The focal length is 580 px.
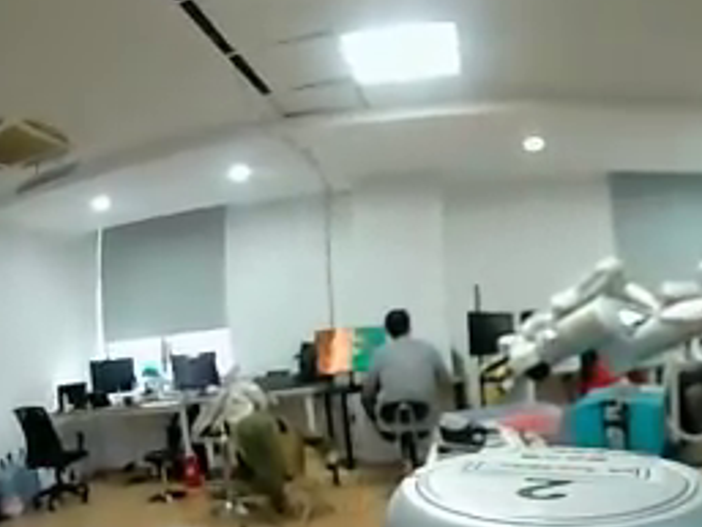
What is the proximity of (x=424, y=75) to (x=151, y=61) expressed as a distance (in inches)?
62.12

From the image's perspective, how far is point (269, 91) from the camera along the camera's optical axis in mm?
3502

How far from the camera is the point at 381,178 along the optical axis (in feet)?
16.288

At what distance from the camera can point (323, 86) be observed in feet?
11.407

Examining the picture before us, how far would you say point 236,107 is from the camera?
3696 mm

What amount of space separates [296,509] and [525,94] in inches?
119.93

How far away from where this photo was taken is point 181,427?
15.772 ft

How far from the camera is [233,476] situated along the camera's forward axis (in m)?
3.745

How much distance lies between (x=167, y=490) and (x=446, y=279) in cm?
297.8

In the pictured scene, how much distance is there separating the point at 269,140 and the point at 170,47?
53.66 inches

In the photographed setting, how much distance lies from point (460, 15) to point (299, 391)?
3030mm

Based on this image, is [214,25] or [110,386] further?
[110,386]

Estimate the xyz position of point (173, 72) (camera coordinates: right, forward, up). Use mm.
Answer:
(-1071, 3067, 1075)

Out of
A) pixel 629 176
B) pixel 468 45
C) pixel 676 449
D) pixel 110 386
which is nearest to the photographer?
pixel 676 449

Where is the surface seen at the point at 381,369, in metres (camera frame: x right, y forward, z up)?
(0.200, 3.932, -0.723)

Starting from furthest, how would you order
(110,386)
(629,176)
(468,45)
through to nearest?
(110,386), (629,176), (468,45)

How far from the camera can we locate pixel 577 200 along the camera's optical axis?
460.3cm

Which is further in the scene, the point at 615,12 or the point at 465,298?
the point at 465,298

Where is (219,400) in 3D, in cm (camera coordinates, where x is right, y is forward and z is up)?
(-98.4, 405.1, -91.6)

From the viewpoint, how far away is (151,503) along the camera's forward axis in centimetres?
415.3

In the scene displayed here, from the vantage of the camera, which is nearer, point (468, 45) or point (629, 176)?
point (468, 45)

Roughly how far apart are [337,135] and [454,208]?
1.300 meters

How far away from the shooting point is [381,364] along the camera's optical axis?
3945mm
